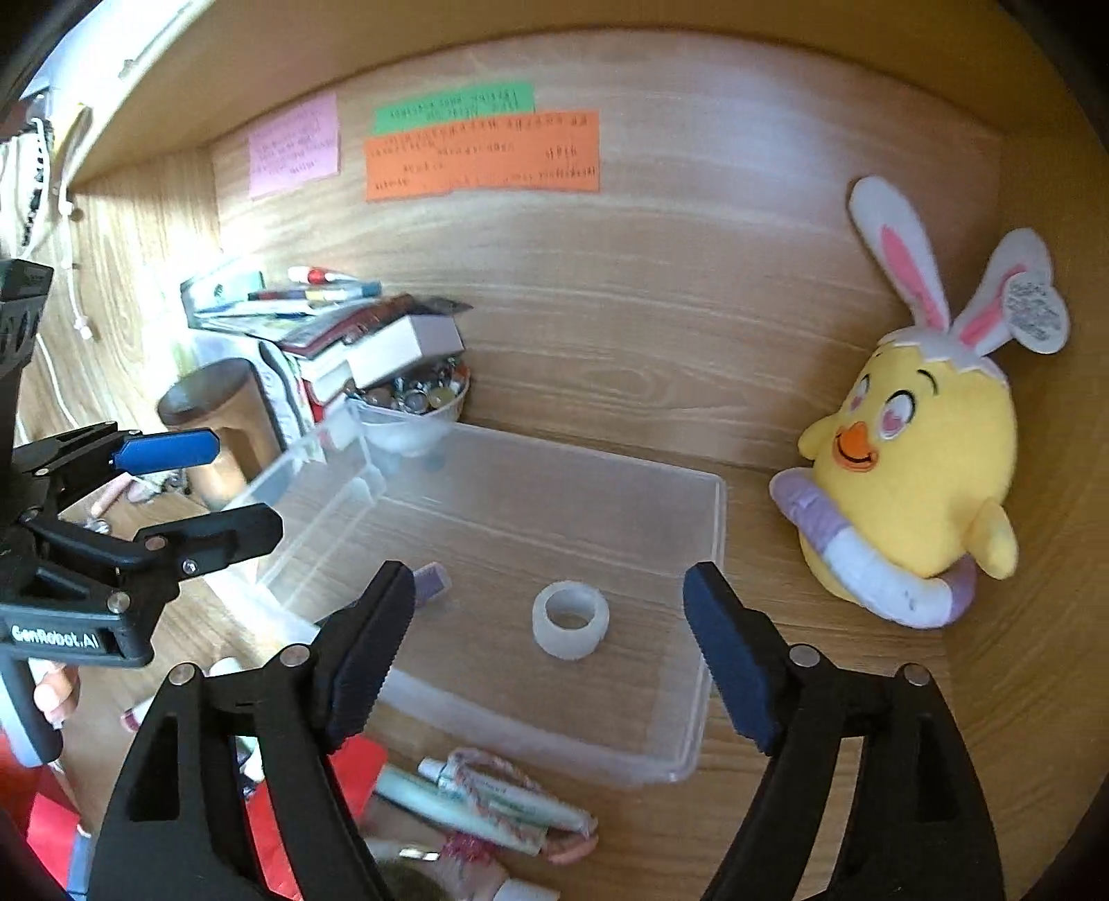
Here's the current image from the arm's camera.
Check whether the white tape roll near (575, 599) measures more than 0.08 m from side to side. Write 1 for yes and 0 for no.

0

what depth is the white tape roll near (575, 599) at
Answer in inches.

8.7

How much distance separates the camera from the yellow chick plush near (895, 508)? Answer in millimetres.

167

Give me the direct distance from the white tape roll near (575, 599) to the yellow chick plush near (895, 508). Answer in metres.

0.180

